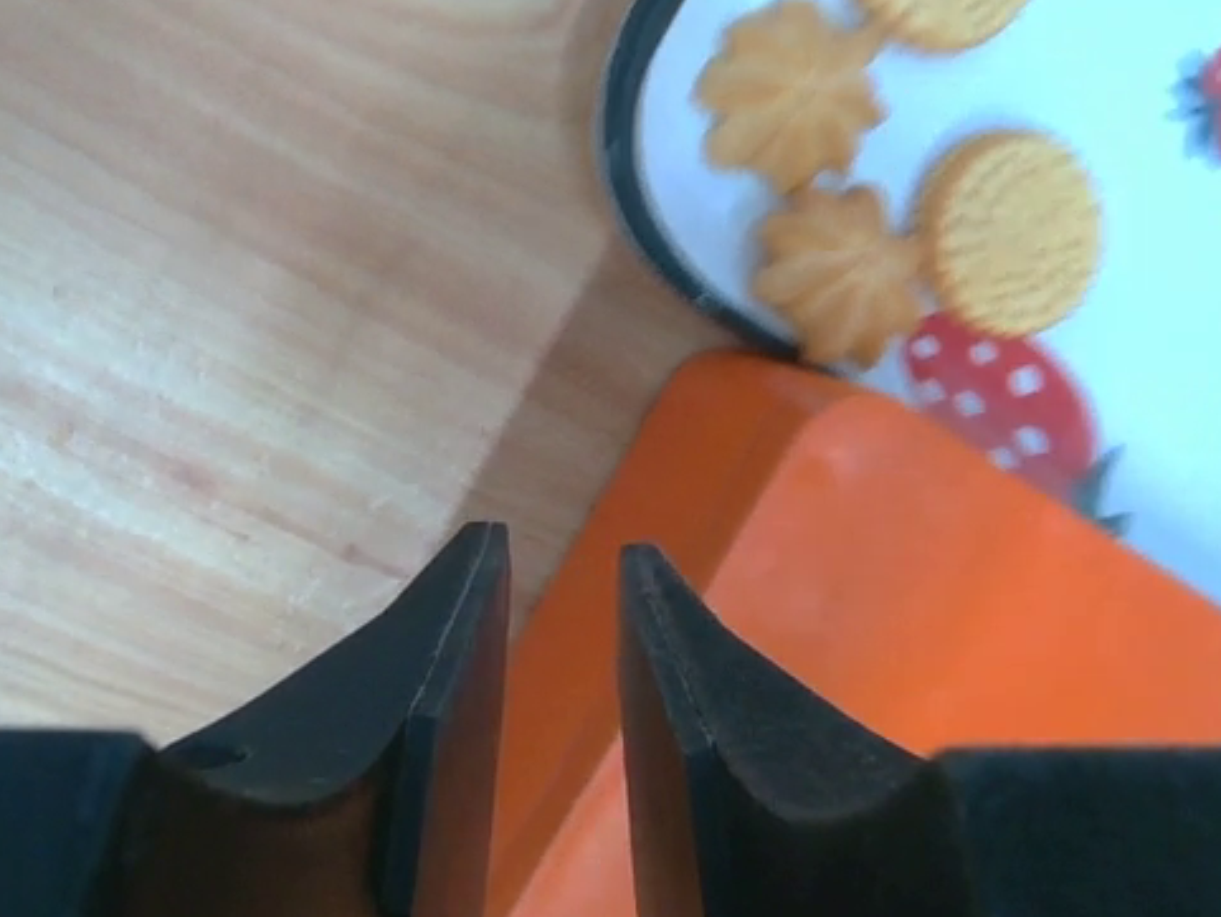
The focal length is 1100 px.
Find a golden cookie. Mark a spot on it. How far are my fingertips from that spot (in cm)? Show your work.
Where the fingertips would meet: pixel (553, 561), depth ≈ 14.9 cm
Golden cookie: pixel (781, 84), depth ≈ 23.9 cm
Ahead = object depth - fingertip depth = 23.9 - 14.9 = 9.0 cm
Right of the fingertips ≈ 5.0 cm
Down from the fingertips ≈ -9.3 cm
Straight-line distance = √(ahead² + right² + down²) = √(9.0² + 5.0² + (-9.3)²) = 13.9 cm
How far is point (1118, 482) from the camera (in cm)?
28.2
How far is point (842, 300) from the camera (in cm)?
23.7
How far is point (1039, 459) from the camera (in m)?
0.275
